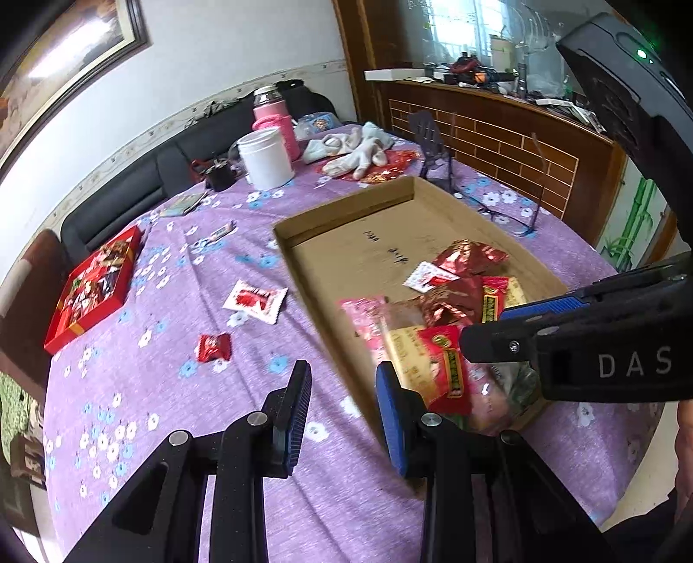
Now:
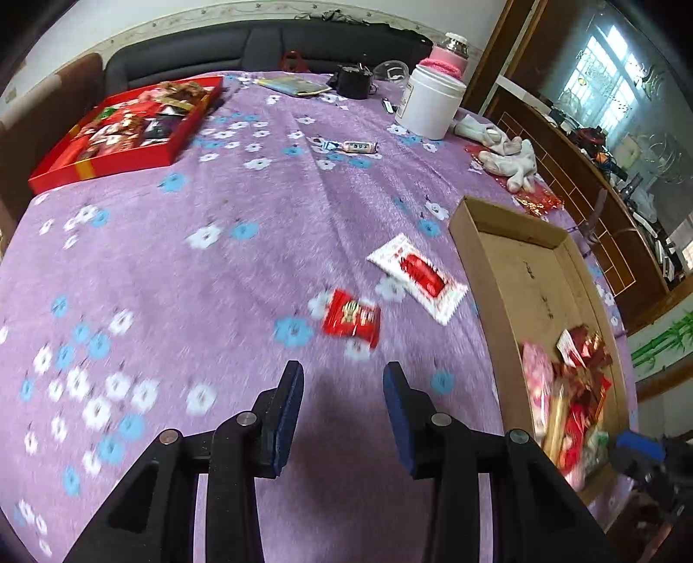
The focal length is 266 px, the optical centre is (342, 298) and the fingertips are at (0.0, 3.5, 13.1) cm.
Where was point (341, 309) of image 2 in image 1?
[204, 345]
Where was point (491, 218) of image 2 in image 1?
[309, 223]
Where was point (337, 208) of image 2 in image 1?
[204, 286]
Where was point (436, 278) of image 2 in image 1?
[259, 296]
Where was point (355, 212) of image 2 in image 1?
[215, 283]
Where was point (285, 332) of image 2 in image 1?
[184, 371]
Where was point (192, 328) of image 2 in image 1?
[146, 388]
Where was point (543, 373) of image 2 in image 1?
[368, 318]
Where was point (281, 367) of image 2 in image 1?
[184, 389]
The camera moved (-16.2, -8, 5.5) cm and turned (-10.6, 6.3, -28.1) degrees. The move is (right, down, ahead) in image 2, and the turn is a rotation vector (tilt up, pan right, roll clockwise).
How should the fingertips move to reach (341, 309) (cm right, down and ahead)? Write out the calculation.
In image 1: (204, 345)
Lens distortion: too large to triangulate
Estimated depth ≈ 17.1 cm
Right of the camera = (x − centre x) × depth / focal length = (341 − 342) × 17.1 / 266 = -0.1 cm
Down from the camera = (y − centre y) × depth / focal length = (309 − 298) × 17.1 / 266 = 0.7 cm
Offset = (right, down, depth) − fingertips = (-0.1, 0.7, 17.1) − (0.0, 3.5, 13.1) = (-0.1, -2.8, 4.0) cm
Between the fingers? no
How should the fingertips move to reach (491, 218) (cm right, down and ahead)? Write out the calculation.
In image 1: (309, 223)
Lens distortion: too large to triangulate
Estimated depth ≈ 23.5 cm
Right of the camera ≈ 15.4 cm
Down from the camera ≈ -8.3 cm
Offset = (right, down, depth) − fingertips = (15.4, -8.3, 23.5) − (0.0, 3.5, 13.1) = (15.4, -11.8, 10.4) cm
Between the fingers? no
